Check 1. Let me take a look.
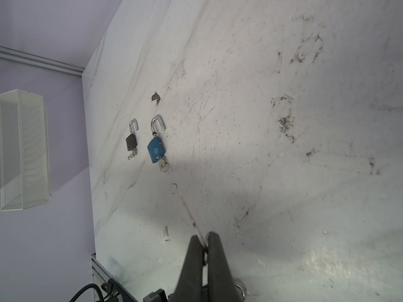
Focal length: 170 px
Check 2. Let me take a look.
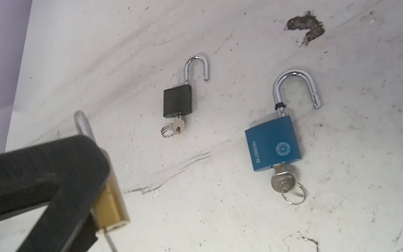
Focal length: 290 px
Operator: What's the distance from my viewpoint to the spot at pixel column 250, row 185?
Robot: 10.5 in.
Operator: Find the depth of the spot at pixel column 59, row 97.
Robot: 17.6 in.
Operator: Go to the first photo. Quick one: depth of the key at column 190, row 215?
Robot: 11.2 in.
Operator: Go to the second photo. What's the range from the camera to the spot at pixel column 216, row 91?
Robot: 11.9 in.
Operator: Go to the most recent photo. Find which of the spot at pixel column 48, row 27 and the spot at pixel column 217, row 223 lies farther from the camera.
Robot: The spot at pixel column 48, row 27.
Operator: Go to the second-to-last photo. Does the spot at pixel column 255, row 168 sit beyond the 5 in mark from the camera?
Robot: Yes.
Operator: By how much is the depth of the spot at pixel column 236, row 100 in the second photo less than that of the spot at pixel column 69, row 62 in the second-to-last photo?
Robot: 15.6 in.
